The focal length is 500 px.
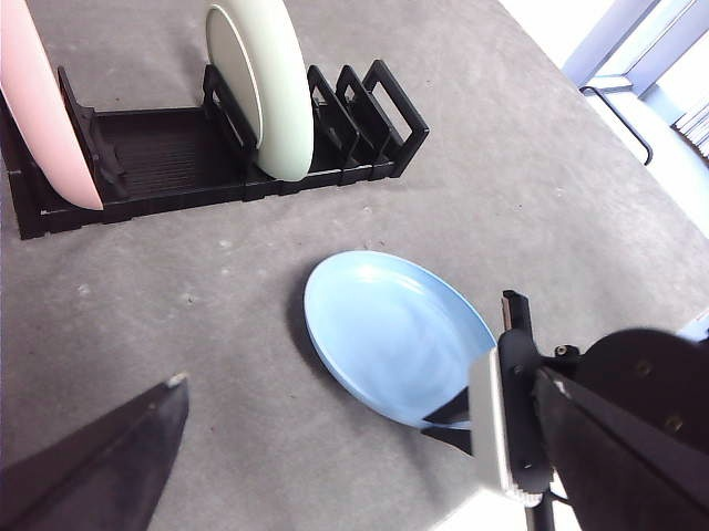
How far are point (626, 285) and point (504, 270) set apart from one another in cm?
20.9

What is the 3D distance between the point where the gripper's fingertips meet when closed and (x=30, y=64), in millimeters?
278

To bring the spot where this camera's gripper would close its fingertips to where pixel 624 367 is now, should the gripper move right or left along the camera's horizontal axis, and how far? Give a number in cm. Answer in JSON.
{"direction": "right", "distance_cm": 12.7}

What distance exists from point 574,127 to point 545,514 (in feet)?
2.486

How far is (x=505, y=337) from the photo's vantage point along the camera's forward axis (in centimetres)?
29.8

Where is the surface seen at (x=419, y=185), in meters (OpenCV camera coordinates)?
(0.071, -0.103, 0.635)

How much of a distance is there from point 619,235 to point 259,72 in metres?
0.606

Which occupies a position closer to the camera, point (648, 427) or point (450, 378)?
point (648, 427)

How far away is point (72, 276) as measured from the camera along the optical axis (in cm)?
40.2

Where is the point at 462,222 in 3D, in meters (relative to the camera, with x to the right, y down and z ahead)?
(0.124, -0.055, 0.629)

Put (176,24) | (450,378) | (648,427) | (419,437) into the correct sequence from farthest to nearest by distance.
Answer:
(176,24) > (450,378) > (419,437) > (648,427)

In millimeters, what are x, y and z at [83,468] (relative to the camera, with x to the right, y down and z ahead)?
(-46, 34, 84)

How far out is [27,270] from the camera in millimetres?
389

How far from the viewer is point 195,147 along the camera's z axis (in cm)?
51.2

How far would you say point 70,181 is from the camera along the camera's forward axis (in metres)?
0.342

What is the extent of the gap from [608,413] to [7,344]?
397 millimetres

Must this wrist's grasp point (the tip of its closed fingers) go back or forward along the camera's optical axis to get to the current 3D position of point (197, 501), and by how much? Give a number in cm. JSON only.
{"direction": "forward", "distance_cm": 22.9}

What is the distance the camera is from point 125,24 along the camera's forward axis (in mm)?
577

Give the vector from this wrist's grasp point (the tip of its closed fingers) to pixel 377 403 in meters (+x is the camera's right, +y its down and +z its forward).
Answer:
(0.011, 0.083, 0.292)

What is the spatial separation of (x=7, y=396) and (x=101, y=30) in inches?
16.29

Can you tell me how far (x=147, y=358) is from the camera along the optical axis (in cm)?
39.0

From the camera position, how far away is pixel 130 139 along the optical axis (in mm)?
485

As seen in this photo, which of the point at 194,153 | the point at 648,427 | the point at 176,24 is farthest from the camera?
the point at 176,24

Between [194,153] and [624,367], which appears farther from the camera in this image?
[194,153]

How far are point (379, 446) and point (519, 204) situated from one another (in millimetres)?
416

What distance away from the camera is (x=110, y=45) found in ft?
1.804

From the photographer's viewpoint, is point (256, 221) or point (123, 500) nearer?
point (123, 500)
